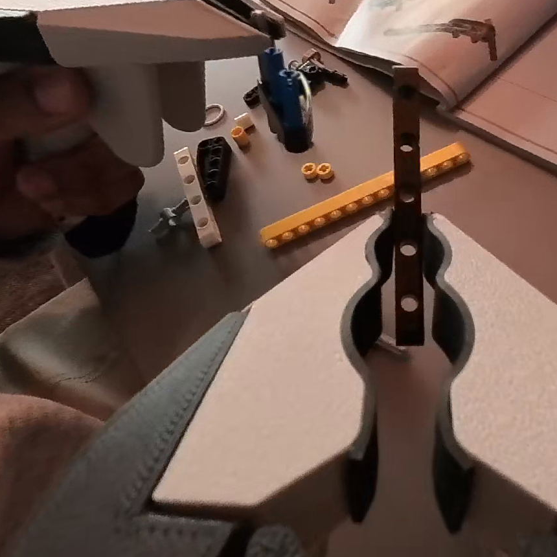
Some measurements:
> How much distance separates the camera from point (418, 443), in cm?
Approximately 17.6 cm.
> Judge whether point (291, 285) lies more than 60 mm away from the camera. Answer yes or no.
yes
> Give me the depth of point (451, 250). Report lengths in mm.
107 mm, roughly.
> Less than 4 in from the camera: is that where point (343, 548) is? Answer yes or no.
no
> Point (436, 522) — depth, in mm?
Roughly 162 mm.
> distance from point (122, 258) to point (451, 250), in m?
approx 0.208 m
